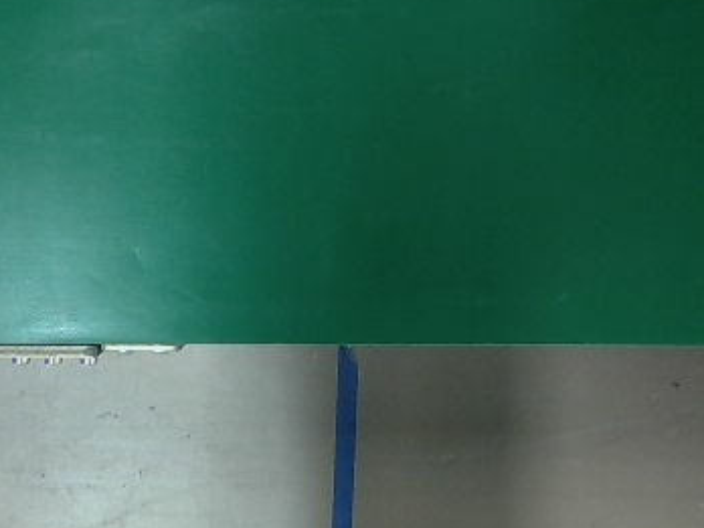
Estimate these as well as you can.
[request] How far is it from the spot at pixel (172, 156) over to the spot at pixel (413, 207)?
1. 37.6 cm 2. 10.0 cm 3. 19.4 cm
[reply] 2
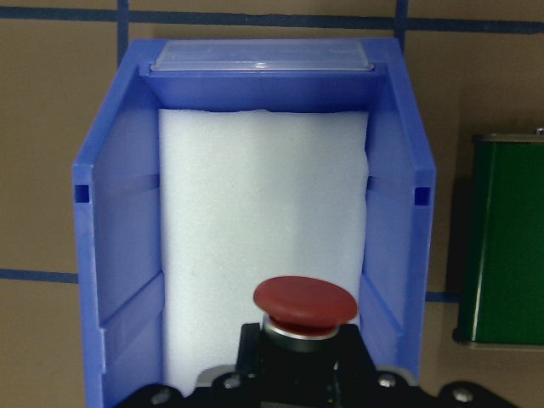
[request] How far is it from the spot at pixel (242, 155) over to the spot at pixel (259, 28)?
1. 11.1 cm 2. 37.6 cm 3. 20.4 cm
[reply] 1
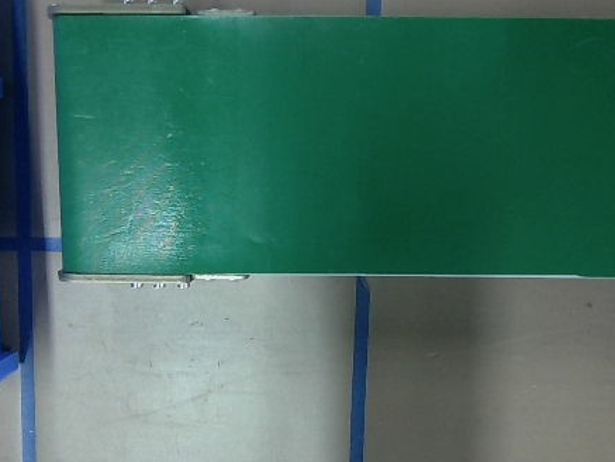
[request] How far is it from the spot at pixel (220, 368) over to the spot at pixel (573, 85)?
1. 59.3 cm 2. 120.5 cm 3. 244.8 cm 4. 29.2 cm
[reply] 4
